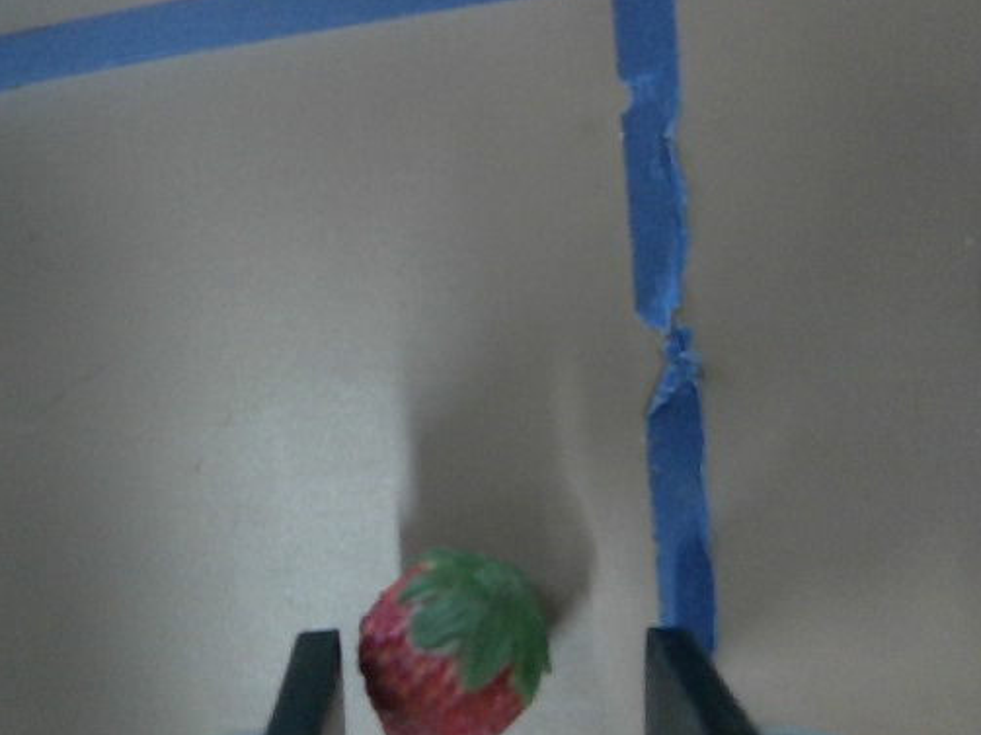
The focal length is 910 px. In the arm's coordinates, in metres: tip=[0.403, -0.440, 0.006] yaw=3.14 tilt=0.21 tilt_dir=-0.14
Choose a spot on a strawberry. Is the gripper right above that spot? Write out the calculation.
Strawberry: at (457, 683)
Going straight down, the gripper lands at: (492, 680)
Offset right in the image ≈ -0.003 m
Offset up in the image ≈ 0.008 m
Image right, in the arm's axes = (cos(yaw), sin(yaw)) = (cos(3.14), sin(3.14)) = (-1.000, 0.002)
Image up, in the arm's axes = (-sin(yaw), cos(yaw)) = (-0.002, -1.000)
Move = offset right · image right + offset up · image up = -0.003 · (-1.000, 0.002) + 0.008 · (-0.002, -1.000) = (0.003, -0.008) m
Target = tip + move = (0.403, -0.440) + (0.003, -0.008) = (0.406, -0.448) m
Distance to move = √(0.003² + (-0.008)²) = 0.009 m
Lined up (within 0.02 m)? 0.009 < 0.02, so yes
